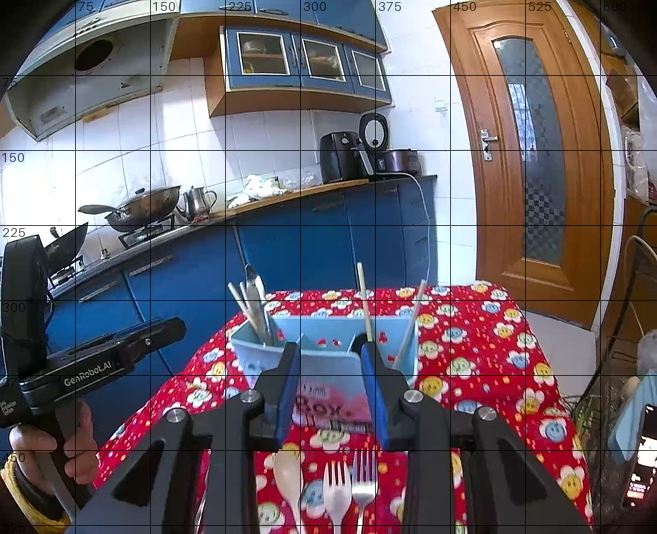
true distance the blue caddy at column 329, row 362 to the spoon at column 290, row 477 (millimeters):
123
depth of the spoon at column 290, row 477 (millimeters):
185
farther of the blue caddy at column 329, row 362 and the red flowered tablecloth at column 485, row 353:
red flowered tablecloth
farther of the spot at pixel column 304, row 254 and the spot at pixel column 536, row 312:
spot at pixel column 536, row 312
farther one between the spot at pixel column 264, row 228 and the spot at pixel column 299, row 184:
spot at pixel column 299, row 184
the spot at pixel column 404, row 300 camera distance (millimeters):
468
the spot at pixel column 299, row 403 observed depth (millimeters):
242
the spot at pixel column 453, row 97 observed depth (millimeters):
1017
